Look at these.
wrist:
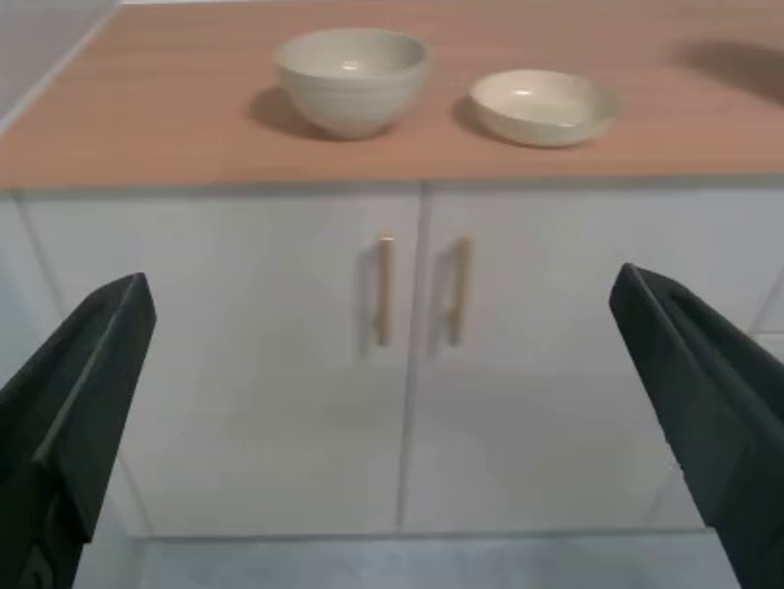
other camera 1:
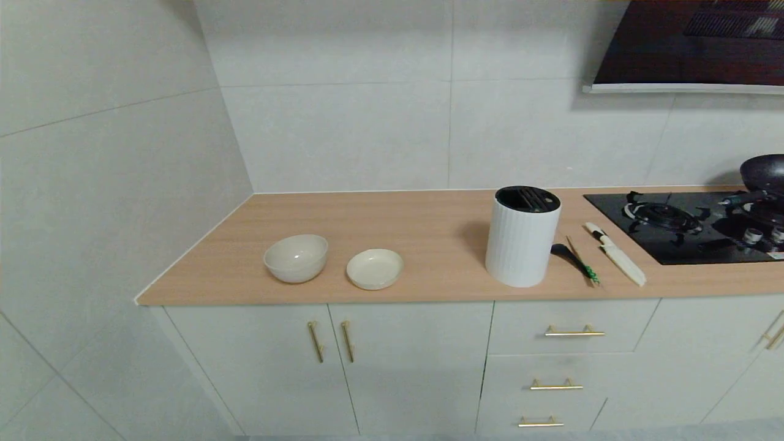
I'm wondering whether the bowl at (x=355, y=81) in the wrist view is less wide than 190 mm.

Yes

